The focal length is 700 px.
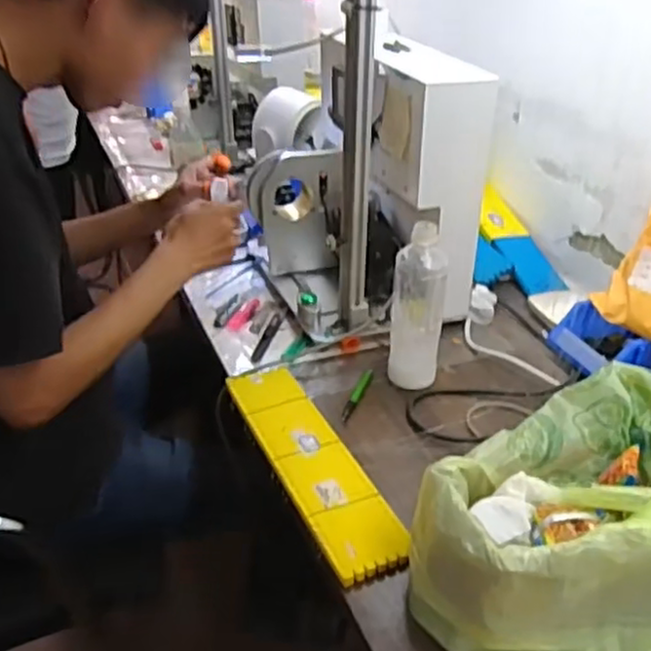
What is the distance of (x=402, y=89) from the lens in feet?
2.899

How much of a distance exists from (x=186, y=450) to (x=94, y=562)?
17.9cm

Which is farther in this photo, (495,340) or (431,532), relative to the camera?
(495,340)

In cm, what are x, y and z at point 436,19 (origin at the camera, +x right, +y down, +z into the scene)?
(21.9, -58.4, 140.0)

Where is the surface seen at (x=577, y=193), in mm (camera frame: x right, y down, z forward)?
(406, -209, 1111)

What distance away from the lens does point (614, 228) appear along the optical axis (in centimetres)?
103.2

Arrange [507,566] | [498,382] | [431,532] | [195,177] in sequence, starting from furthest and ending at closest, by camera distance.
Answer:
[195,177], [498,382], [431,532], [507,566]

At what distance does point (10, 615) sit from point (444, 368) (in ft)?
2.012

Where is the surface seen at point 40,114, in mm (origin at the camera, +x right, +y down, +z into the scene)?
(-581, -427, 1569)

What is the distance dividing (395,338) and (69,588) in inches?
19.67

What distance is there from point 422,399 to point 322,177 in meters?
0.391

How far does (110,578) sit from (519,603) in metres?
0.582

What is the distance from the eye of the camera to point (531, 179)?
121.3 centimetres

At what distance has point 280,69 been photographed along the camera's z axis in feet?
5.157

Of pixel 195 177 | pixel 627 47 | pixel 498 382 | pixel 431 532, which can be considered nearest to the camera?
pixel 431 532

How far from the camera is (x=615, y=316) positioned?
89.3 centimetres

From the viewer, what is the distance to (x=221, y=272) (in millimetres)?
1180

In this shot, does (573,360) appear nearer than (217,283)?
Yes

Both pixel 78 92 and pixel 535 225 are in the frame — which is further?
pixel 535 225

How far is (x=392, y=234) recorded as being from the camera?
1.046 meters

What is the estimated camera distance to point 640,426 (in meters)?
0.649

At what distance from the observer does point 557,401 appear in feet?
2.292

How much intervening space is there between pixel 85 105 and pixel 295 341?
40.1 cm
